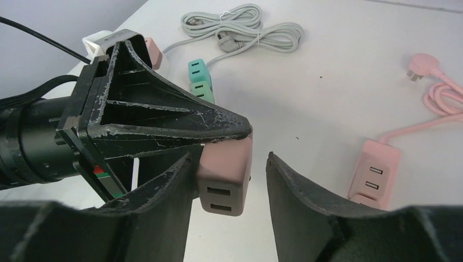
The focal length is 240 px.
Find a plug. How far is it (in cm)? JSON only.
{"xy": [226, 180], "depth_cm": 12.0}
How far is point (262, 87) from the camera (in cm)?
42.7
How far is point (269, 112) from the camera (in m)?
0.397
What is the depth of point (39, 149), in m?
0.141
